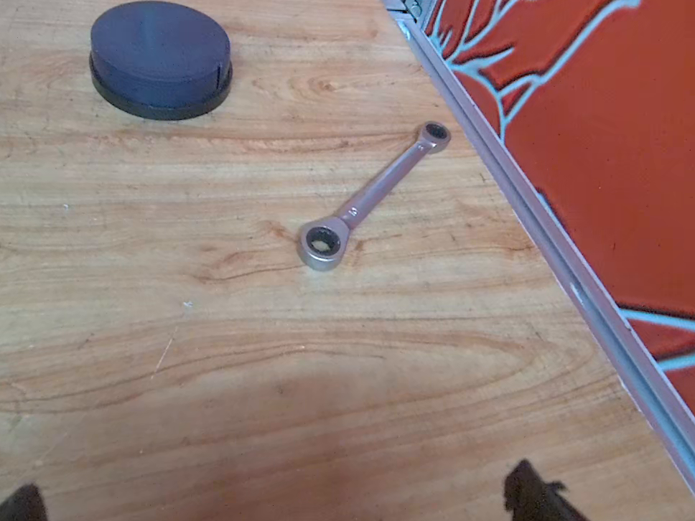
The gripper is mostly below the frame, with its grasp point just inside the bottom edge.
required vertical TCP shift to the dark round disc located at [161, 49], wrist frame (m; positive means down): -0.053
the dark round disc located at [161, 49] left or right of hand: left
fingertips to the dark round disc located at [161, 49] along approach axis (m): 0.226
